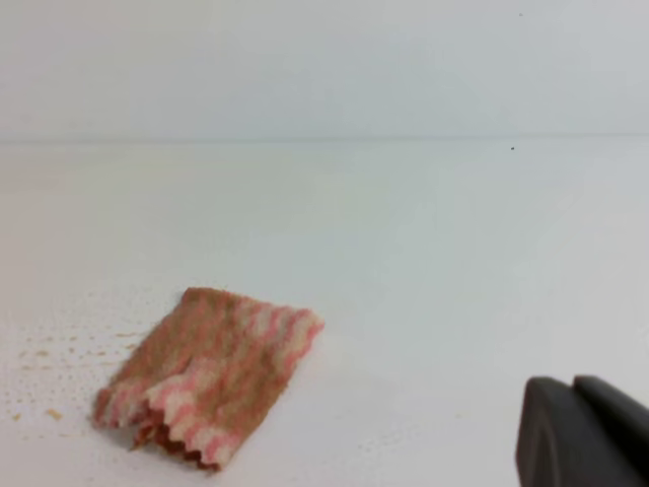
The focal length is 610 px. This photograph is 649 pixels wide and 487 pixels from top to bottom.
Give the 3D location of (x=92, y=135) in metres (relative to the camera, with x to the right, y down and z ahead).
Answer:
(-0.234, -0.133, 0.658)

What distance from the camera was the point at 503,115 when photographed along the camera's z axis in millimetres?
682

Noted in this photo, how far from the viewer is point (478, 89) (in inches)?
26.13

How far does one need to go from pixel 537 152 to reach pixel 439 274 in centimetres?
26.7

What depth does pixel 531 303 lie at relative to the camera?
457mm

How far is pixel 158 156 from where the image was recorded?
2.027ft

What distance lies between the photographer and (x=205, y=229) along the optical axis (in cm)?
50.8

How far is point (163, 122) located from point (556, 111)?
42.7cm

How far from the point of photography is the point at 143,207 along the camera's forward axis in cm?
53.2

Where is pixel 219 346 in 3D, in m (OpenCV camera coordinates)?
(-0.059, 0.053, 0.388)

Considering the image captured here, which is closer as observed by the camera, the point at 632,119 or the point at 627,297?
the point at 627,297

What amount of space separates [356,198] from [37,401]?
12.53 inches

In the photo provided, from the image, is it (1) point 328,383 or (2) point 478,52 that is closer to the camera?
(1) point 328,383

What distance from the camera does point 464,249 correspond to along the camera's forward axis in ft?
1.666

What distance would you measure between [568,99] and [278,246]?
391 mm

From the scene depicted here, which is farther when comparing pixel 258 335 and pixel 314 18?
pixel 314 18

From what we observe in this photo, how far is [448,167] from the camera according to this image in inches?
24.51

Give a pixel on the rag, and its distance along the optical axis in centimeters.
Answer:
[211,372], 36.8 centimeters
